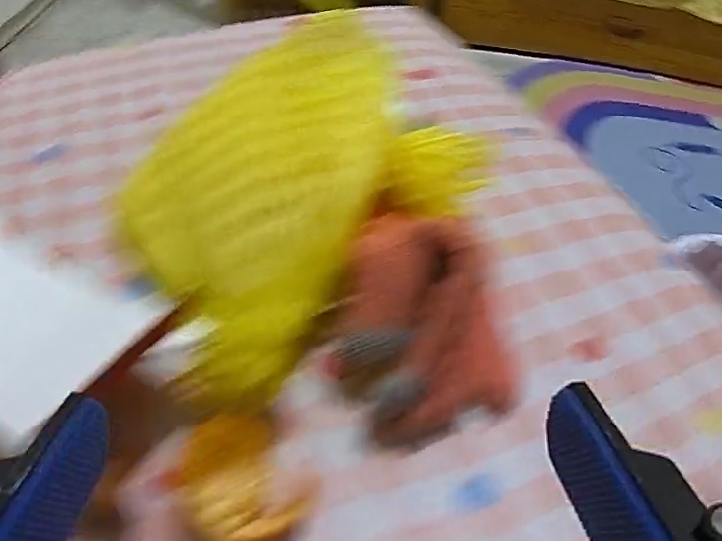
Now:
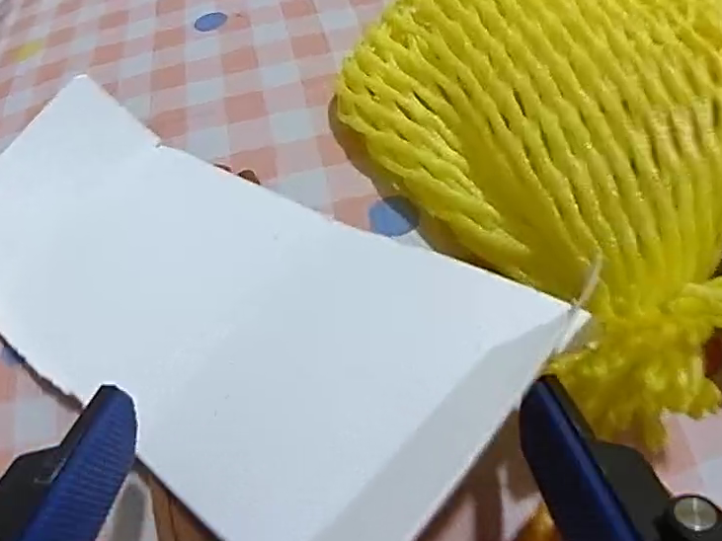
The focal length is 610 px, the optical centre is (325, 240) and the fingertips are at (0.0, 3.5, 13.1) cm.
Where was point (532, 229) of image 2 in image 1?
[205, 286]
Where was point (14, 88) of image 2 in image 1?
out of view
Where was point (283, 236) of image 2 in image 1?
[71, 294]
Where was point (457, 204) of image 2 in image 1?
[172, 274]
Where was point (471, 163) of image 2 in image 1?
[184, 249]
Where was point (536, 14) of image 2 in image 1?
[226, 153]
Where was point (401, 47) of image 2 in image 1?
[155, 177]
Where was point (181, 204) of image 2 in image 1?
[11, 281]
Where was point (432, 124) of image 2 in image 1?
[162, 226]
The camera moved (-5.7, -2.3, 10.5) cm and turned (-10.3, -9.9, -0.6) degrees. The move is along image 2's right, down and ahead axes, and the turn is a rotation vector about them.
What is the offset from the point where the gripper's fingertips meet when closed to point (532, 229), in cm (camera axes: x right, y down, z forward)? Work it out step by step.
Match in image 1: (205, 286)
Lens distortion: small
Corrected for the turn = (205, 286) rotated by (10.3, 9.9, 0.6) degrees = (312, 175)
Parallax in x = 312 - 532 = -220 px
Pixels from centre = 312 - 325 = -13 px
Depth = (focal length * move right - pixels from centre * move ahead) / parallax = (610 * (-5.7) - (-13) * 10.5) / (-220) = (-3477 - (-136.5)) / (-220) = -3340.5 / (-220) = 15.2 cm
Right of the camera: about 5.4 cm
Down from the camera: about -0.3 cm
From the fingertips = (right, down, depth) - fingertips = (5.4, -0.3, 15.2) - (0.0, 3.5, 13.1) = (5.4, -3.8, 2.1) cm
Between the fingers? no
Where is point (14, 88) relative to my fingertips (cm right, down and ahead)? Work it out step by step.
Match in image 1: out of view, so can't triangulate
Depth: about 24.6 cm
Right of the camera: about -14.2 cm
Down from the camera: about -7.0 cm
From the fingertips = (right, down, depth) - fingertips = (-14.2, -7.0, 24.6) - (0.0, 3.5, 13.1) = (-14.2, -10.5, 11.5) cm
Between the fingers? no
